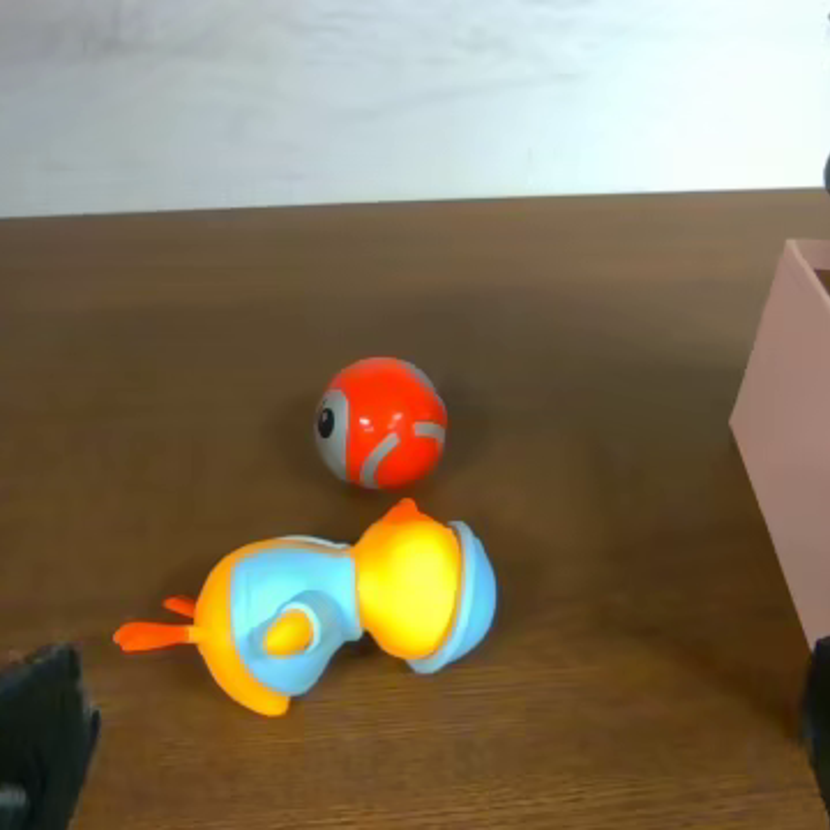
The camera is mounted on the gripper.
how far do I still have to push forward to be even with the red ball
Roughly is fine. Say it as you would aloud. twenty-one centimetres
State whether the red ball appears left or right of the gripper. left
